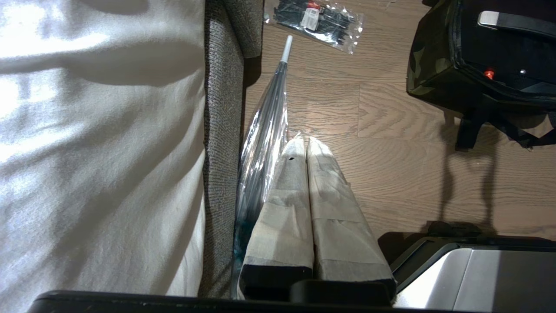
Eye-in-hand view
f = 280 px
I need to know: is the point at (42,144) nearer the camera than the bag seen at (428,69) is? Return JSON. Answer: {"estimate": true}
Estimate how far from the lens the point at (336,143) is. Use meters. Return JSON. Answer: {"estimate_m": 0.644}
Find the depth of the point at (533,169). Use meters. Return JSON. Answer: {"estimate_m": 0.625}
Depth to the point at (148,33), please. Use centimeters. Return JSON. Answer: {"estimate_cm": 18.2}
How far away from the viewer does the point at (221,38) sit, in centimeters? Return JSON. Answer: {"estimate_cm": 35.4}
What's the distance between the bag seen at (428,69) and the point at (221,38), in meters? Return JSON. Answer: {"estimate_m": 0.432}
